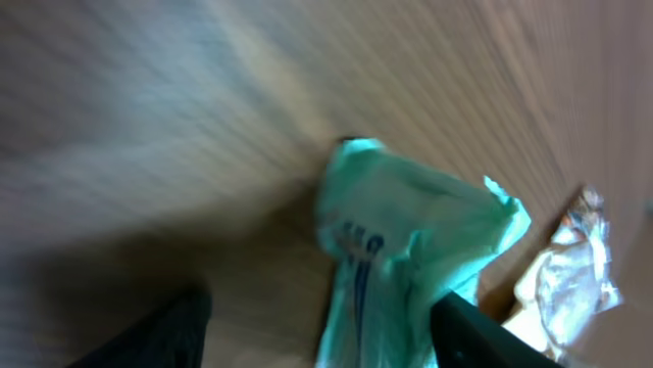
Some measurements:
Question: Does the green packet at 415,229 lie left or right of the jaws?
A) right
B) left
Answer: A

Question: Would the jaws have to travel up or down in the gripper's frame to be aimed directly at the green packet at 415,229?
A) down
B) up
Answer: B

